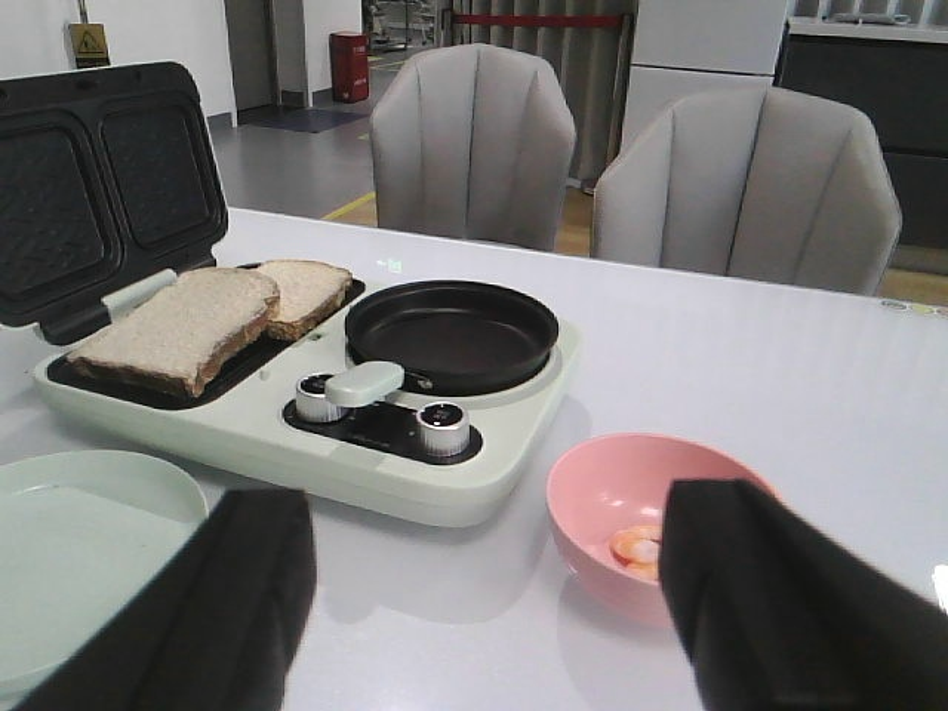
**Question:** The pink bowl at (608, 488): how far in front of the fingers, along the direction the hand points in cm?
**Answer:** 29.0 centimeters.

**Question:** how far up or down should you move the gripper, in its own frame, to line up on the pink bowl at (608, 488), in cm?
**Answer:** 17.2 centimeters down.

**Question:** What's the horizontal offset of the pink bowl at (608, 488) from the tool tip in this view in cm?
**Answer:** 7.9 centimeters to the right.

